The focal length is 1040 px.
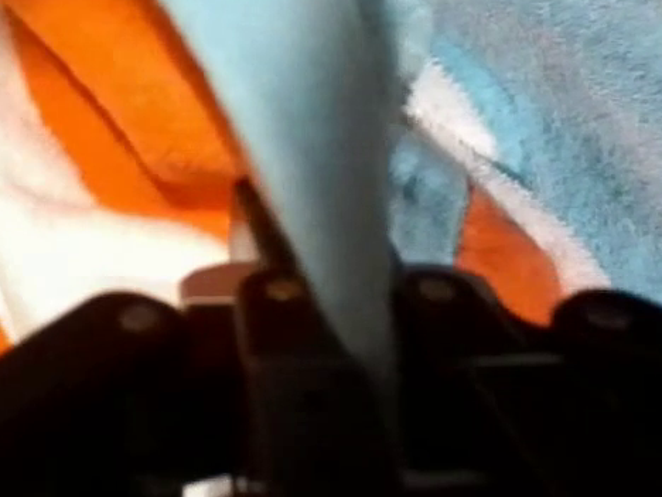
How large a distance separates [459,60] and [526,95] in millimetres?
22

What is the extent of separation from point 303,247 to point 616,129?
0.211 m

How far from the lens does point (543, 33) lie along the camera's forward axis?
0.317 m

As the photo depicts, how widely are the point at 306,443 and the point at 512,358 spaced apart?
28 mm

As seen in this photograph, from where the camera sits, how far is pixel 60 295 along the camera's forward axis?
18.1 centimetres

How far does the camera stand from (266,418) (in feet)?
0.323

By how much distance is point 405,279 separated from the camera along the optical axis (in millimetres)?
137

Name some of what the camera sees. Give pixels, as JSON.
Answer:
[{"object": "towel", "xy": [113, 12]}]

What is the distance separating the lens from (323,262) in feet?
0.440

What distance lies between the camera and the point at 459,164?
0.991 feet

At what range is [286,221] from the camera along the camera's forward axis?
13.9cm

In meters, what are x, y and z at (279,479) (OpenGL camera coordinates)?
(-0.005, -0.019, -0.090)

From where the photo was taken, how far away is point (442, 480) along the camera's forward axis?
10.5cm

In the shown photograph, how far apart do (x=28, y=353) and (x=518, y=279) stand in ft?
0.652

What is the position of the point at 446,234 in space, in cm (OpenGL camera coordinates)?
(2.8, 0.4, -27.0)
